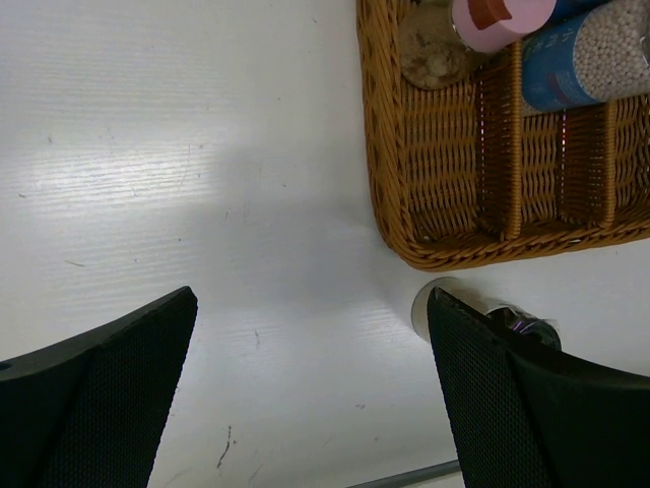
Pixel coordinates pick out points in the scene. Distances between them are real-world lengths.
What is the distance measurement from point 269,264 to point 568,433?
278 mm

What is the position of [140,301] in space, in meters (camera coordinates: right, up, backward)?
(-0.142, -0.041, -0.307)

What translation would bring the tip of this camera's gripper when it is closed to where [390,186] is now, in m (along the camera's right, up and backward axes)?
(0.051, 0.059, -0.125)

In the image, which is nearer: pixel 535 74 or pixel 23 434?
pixel 23 434

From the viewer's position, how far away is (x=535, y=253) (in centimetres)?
31.1

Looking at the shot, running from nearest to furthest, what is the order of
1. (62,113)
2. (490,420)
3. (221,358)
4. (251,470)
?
(490,420), (62,113), (221,358), (251,470)

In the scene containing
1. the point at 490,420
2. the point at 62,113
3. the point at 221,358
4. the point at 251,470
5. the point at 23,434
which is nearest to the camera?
the point at 23,434

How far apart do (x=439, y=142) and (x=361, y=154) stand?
6.8 centimetres

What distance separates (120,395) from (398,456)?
1.185 feet

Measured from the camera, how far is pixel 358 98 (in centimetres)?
32.0

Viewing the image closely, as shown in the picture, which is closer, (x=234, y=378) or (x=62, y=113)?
(x=62, y=113)

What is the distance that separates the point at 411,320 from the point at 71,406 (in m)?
0.318

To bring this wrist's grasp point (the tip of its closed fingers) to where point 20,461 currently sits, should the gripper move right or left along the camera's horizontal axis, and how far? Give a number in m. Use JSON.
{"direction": "left", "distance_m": 0.046}

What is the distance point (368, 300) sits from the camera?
35.2cm

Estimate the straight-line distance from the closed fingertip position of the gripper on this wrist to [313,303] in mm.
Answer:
194

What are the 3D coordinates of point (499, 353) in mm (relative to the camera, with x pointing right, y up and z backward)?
(38, -23, -86)

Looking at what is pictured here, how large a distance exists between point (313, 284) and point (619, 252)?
1.064 feet

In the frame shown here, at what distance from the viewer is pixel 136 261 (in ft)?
0.989

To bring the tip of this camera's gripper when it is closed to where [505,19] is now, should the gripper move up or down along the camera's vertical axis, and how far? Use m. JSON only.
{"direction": "up", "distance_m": 0.141}

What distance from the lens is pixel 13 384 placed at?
0.064m

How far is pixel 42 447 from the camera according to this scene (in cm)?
7.0

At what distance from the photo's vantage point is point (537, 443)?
0.227 ft

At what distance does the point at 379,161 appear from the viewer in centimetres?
30.0

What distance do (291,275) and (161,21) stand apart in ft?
0.684

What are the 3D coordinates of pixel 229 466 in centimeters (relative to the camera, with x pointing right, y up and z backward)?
(-8.5, -19.2, -34.9)

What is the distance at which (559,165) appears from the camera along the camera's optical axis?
36.1 cm
